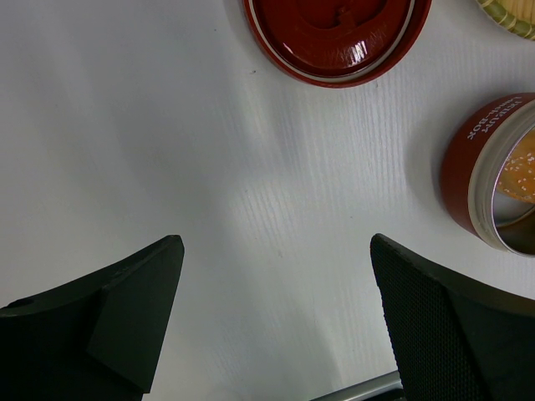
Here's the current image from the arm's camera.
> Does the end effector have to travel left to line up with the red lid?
no
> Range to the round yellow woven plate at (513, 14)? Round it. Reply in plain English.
Looking through the camera, the round yellow woven plate is about 8 inches away.
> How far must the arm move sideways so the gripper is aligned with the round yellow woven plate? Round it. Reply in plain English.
The arm's lateral step to align the jaws with the round yellow woven plate is 6 inches right.
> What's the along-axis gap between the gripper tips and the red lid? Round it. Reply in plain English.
In the gripper's forward direction, the gap from the tips to the red lid measures 5 inches.
